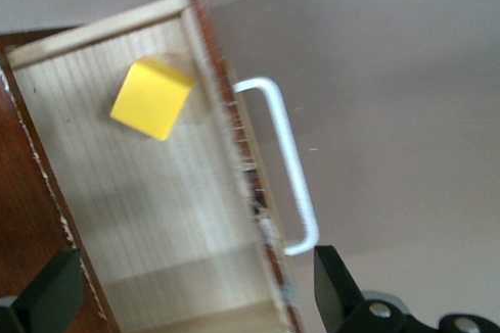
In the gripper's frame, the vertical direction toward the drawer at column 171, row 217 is down.
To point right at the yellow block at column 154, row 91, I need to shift 4 centimetres left and 6 centimetres up.
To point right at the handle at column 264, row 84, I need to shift 5 centimetres right and 6 centimetres up.
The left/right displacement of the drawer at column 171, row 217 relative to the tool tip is 4 centimetres left.
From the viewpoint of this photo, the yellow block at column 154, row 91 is 30 centimetres away.
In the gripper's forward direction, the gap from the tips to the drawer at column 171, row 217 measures 20 centimetres.
